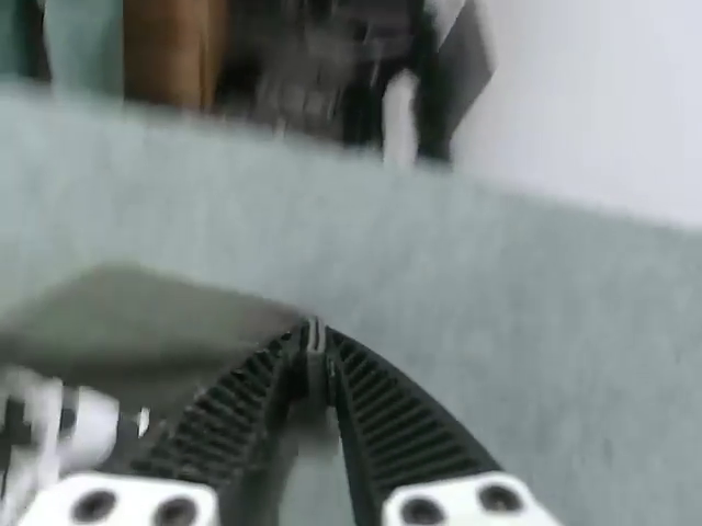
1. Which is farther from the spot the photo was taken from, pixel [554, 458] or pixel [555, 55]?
Pixel [555, 55]
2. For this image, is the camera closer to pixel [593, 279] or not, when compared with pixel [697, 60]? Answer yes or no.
Yes
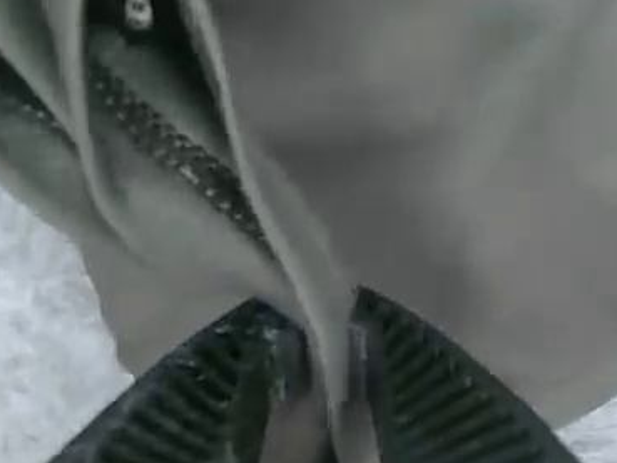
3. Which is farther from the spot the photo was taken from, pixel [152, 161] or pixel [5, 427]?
Pixel [5, 427]
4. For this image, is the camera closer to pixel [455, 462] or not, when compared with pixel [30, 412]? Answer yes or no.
Yes
